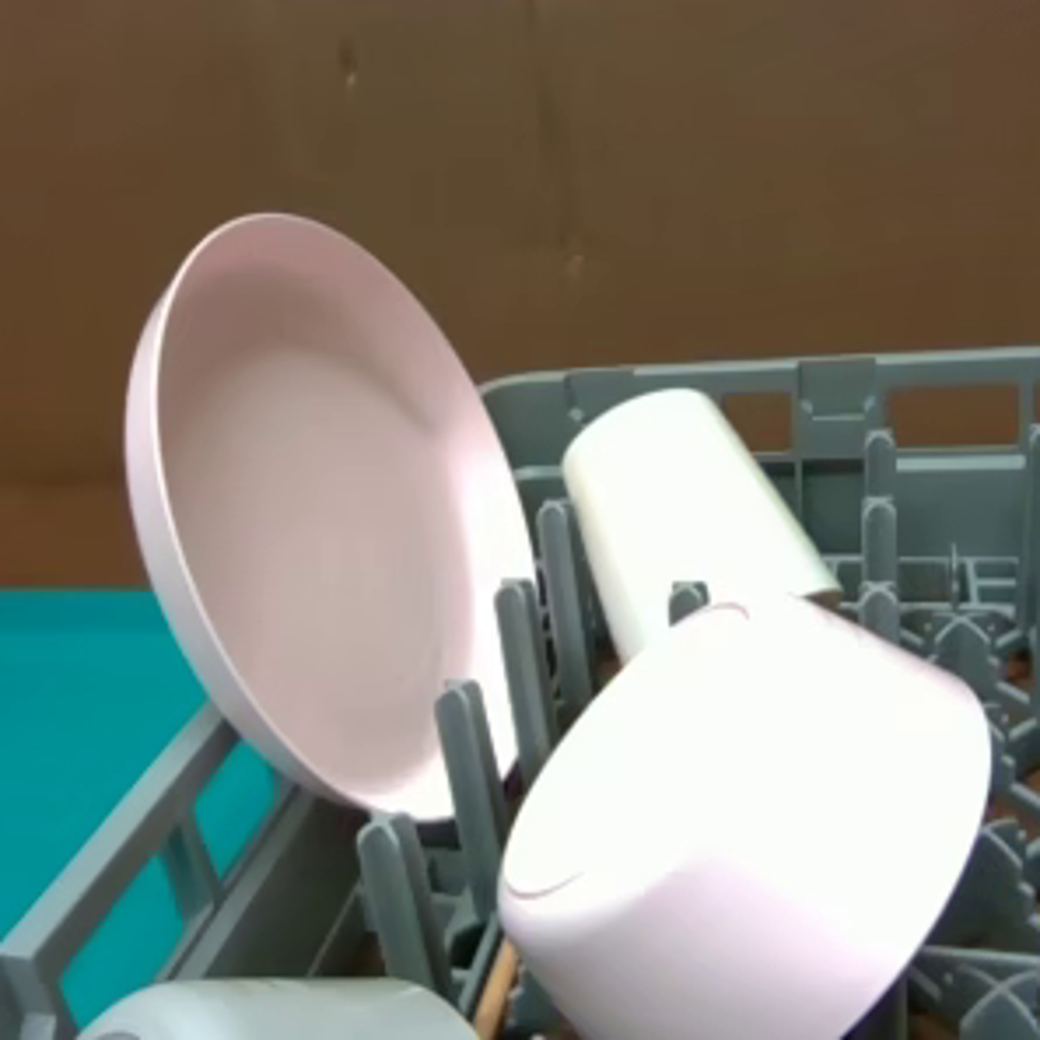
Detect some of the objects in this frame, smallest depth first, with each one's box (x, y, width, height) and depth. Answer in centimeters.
1. pink bowl: [126, 214, 406, 605], 35.8 cm
2. white cup: [564, 389, 276, 273], 35.8 cm

